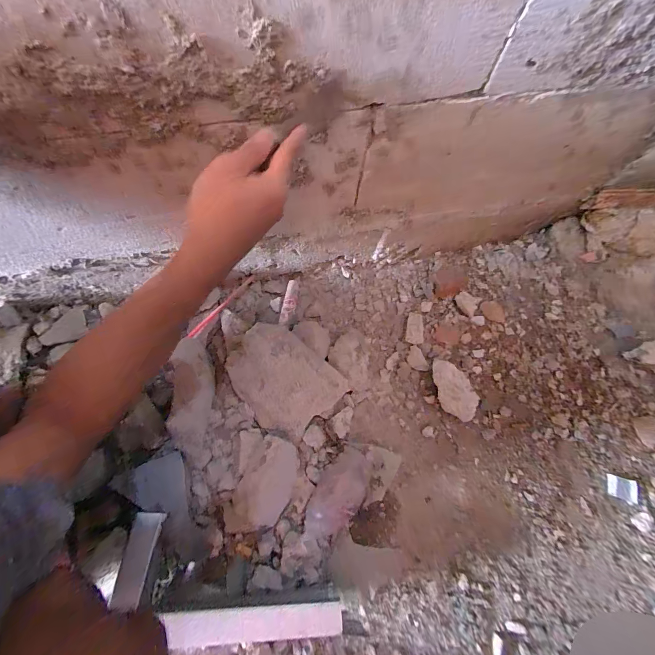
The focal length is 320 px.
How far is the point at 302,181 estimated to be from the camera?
0.428 meters

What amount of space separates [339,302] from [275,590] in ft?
1.595

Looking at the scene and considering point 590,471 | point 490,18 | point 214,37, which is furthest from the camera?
point 590,471

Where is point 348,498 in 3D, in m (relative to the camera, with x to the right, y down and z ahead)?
(0.033, 0.272, 0.515)

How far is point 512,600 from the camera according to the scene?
0.538 m

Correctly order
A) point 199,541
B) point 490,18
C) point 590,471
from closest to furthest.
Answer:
point 490,18 → point 199,541 → point 590,471

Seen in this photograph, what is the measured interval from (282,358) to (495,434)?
0.425 m

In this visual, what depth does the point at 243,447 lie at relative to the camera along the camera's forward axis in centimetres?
52.5

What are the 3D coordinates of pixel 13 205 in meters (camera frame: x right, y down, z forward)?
(-0.361, -0.141, 0.373)

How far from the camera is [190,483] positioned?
1.690 ft

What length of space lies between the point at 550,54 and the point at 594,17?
0.039m

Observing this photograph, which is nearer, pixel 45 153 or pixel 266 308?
pixel 45 153

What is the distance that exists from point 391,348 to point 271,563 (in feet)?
1.343

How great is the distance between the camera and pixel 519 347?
66.8cm

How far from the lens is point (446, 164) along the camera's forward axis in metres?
0.459

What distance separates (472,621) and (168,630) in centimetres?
45.9

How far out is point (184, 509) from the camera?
1.629ft

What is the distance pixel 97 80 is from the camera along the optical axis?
10.79 inches

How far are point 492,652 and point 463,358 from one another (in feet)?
1.546

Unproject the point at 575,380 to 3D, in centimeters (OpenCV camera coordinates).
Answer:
(49.3, 10.6, 64.4)

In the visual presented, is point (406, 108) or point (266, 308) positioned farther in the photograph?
point (266, 308)

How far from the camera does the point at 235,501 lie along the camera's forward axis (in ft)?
1.671

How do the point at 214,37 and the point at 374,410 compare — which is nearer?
the point at 214,37
